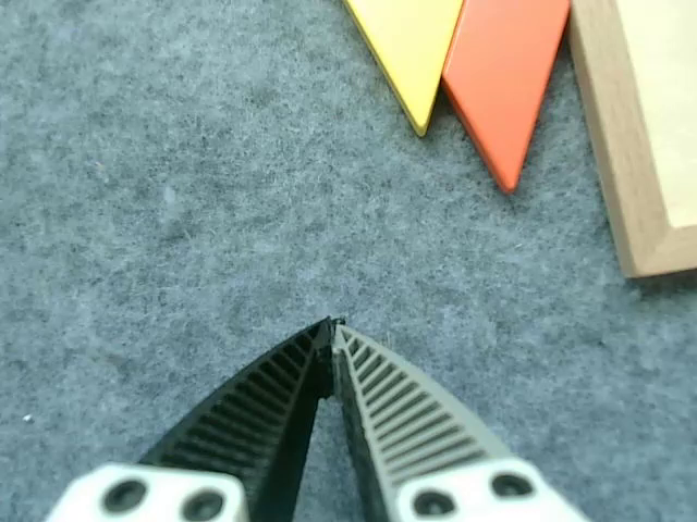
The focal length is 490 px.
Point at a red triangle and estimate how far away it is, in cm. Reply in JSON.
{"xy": [504, 44], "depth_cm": 12.1}
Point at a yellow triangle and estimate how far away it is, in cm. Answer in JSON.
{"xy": [407, 33], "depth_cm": 12.5}
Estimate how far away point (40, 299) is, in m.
0.147
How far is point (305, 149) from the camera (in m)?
0.138
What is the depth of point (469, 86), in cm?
12.2
